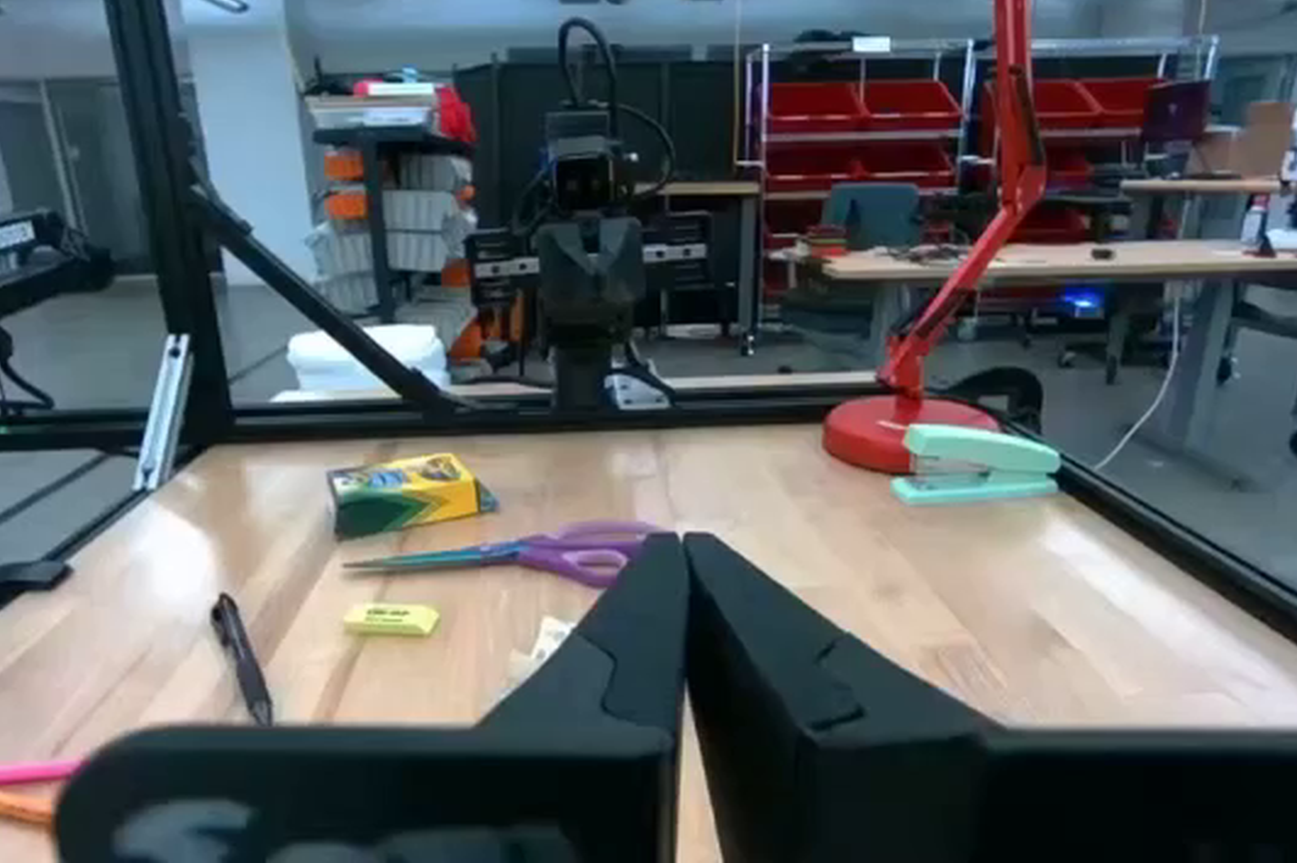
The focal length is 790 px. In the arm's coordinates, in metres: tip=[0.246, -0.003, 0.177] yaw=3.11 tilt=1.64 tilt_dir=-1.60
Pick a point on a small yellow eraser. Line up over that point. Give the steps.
Small yellow eraser: pixel (410, 620)
Where the gripper would land: below the picture
Error right in the picture ~ -0.125 m
Error up in the picture ~ 0.292 m
Picture right, in the arm's axes = (cos(yaw), sin(yaw)) = (cos(3.11), sin(3.11)) = (-1.000, 0.032)
Picture up, in the arm's axes = (-sin(yaw), cos(yaw)) = (-0.032, -1.000)
Move = error right * picture right + error up * picture up = -0.125 * (-1.000, 0.032) + 0.292 * (-0.032, -1.000) = (0.116, -0.296) m
Target = tip + move = (0.246, -0.003) + (0.116, -0.296) = (0.362, -0.299) m
Length of the move = sqrt(0.116**2 + (-0.296)**2) = 0.318 m
Lined up already (within 0.02 m)? 0.318 >= 0.02, so no
